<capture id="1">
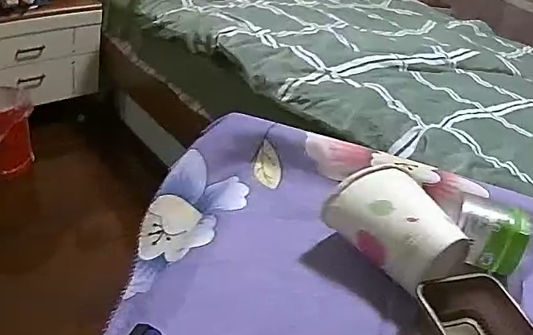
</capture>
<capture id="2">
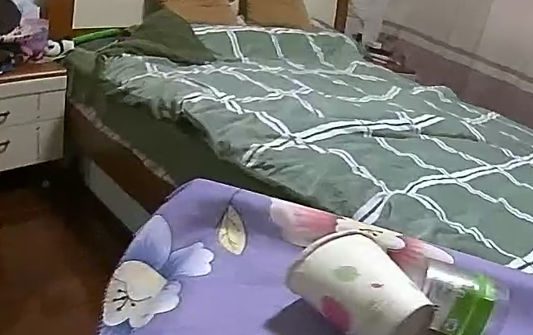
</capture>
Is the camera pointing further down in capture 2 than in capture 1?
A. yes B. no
B
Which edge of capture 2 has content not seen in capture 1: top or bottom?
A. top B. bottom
A
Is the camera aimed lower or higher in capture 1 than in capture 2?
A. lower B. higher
A
